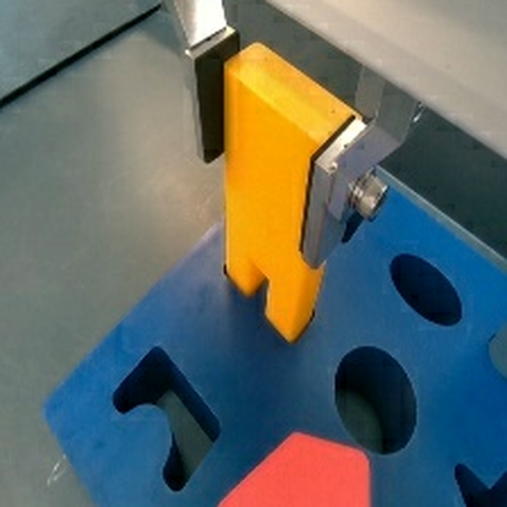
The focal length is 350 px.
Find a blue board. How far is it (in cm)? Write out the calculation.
Pixel: (408, 338)
Endpoints: (78, 368), (492, 368)
Size in pixels = 492 − 78 = 414 px
Real size ≈ 22.0 cm
Distance from the camera = focal length × real size / size in pixels = 350 × 22.0 / 414 = 18.6 cm
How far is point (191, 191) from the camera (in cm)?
30.7
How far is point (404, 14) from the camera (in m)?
0.070
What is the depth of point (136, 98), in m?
0.360
